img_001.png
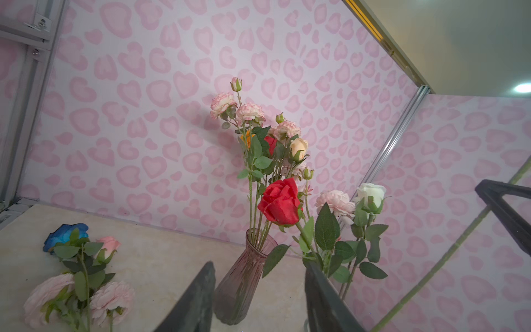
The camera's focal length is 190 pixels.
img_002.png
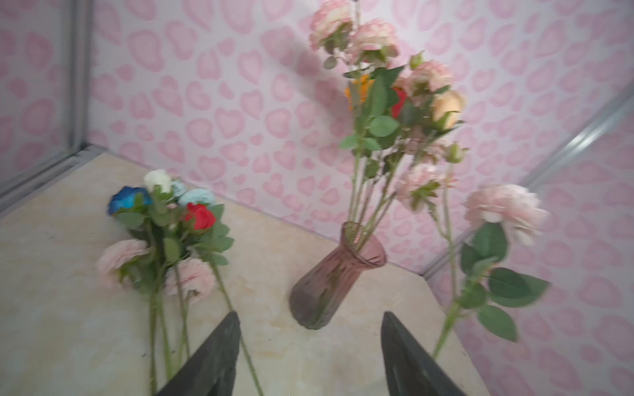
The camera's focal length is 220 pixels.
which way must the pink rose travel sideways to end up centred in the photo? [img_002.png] Left
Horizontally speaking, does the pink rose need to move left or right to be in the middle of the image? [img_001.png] Right
